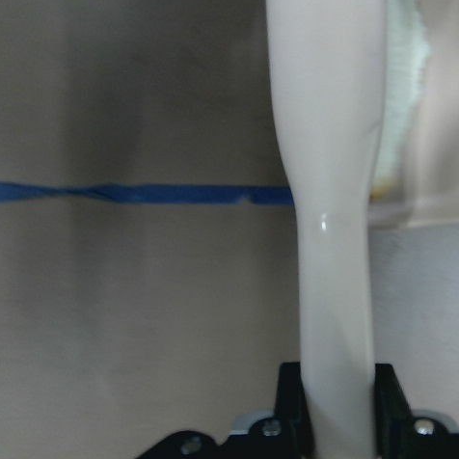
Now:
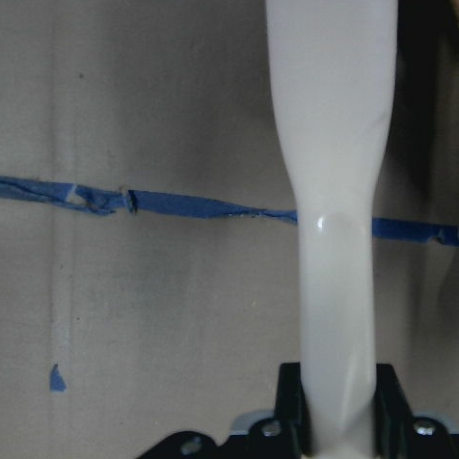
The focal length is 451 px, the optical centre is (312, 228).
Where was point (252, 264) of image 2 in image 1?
[63, 251]
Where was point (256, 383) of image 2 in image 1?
[89, 379]
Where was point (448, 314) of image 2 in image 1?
[276, 273]
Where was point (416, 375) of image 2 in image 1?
[257, 340]
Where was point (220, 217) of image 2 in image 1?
[19, 205]
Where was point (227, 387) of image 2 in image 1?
[57, 389]
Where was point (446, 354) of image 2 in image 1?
[283, 313]
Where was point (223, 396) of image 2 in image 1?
[54, 401]
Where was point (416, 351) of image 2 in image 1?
[252, 315]
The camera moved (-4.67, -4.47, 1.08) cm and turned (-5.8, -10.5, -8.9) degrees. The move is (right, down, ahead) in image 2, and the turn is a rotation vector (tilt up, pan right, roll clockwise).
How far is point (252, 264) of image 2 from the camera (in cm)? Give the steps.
Match in image 1: (63, 251)
Lens distortion: small
Corrected for the turn = (63, 251) rotated by (5.8, 10.5, 8.9) degrees = (164, 175)
Disparity in y = 175 − 264 = -89 px
Pixels from centre = 175 − 228 = -53 px
Depth = (focal length × move down − pixels from centre × move ahead) / disparity = (451 × (-4.47) − (-53) × 1.08) / (-89) = (-2015.97 − (-57.24)) / (-89) = -1958.73 / (-89) = 22.0 cm
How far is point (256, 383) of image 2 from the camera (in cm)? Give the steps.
Match in image 1: (89, 379)
Lens distortion: small
Corrected for the turn = (89, 379) rotated by (5.8, 10.5, 8.9) degrees = (173, 295)
Disparity in y = 295 − 383 = -88 px
Pixels from centre = 295 − 228 = 67 px
Depth = (focal length × move down − pixels from centre × move ahead) / disparity = (451 × (-4.47) − 67 × 1.08) / (-88) = (-2015.97 − 72.36) / (-88) = -2088.33 / (-88) = 23.7 cm
